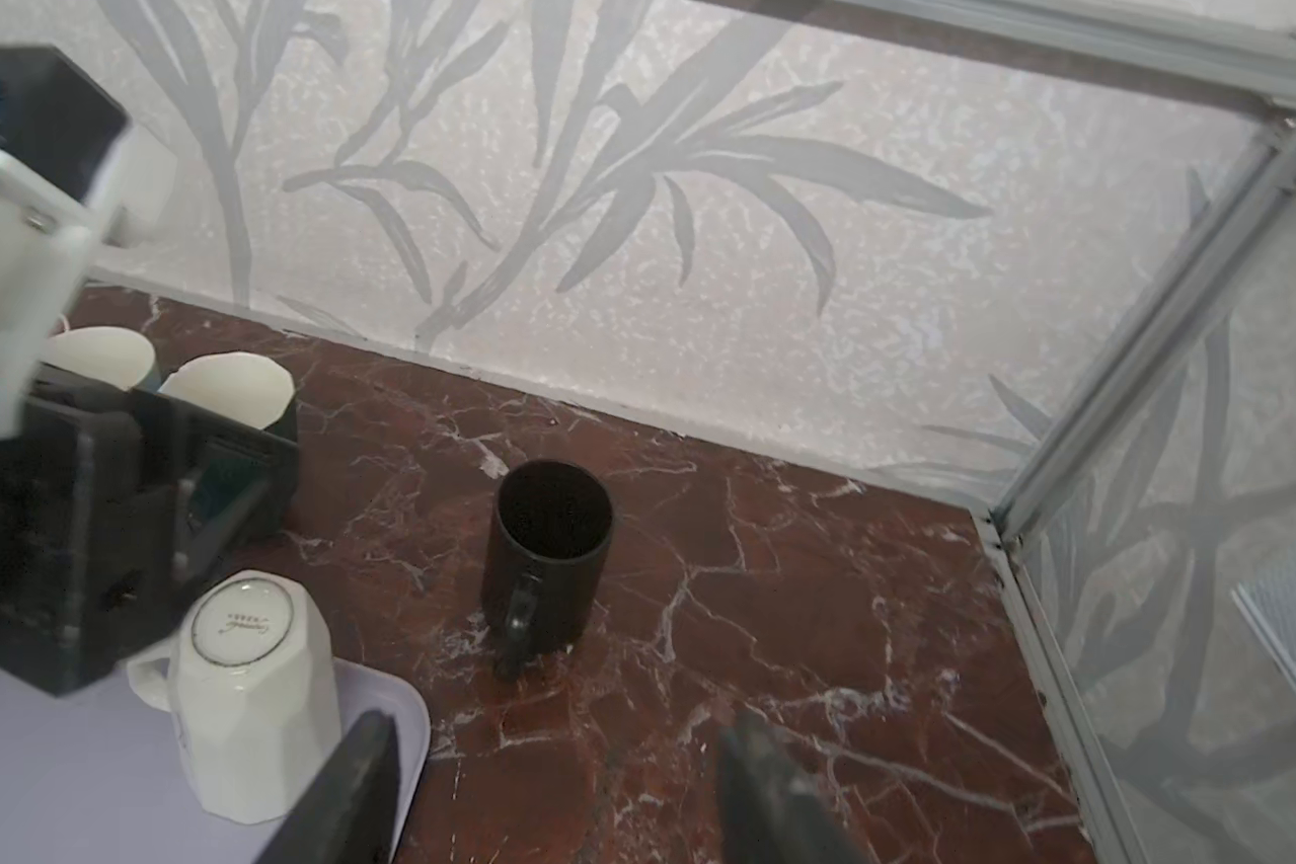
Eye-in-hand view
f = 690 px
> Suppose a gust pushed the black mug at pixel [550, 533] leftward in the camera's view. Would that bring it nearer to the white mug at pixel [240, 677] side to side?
Yes.
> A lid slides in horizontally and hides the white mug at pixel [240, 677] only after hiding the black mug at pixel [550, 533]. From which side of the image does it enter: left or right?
Right.
